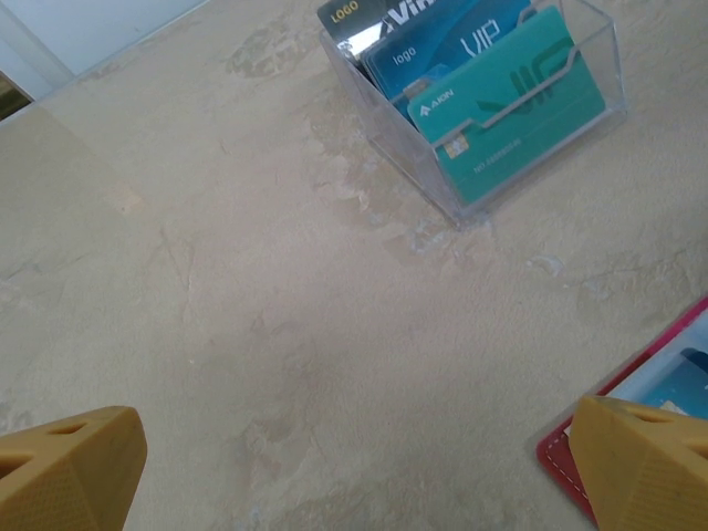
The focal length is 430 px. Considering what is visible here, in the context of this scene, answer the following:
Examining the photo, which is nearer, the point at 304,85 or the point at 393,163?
the point at 393,163

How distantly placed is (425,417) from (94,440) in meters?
0.131

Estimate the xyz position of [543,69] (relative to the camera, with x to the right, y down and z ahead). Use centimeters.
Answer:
(9.3, -9.3, 20.4)

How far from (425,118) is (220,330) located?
0.498 ft

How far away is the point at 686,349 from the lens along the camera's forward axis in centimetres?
15.3

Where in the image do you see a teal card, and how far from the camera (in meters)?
[509,105], 0.205 meters

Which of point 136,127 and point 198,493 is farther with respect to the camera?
point 136,127

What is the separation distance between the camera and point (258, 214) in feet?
0.884

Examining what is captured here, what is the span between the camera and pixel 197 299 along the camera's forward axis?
0.824 feet

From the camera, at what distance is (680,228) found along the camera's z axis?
182 millimetres

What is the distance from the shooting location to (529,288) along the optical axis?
0.191 metres

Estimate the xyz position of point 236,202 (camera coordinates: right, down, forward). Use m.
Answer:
(-0.074, -0.039, 0.282)

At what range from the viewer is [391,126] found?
0.741ft

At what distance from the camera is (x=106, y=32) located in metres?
0.537

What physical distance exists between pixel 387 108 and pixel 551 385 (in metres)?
0.143

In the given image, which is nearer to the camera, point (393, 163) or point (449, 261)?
point (449, 261)

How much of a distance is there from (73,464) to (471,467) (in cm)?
13.8

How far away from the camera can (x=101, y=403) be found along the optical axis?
9.32 inches
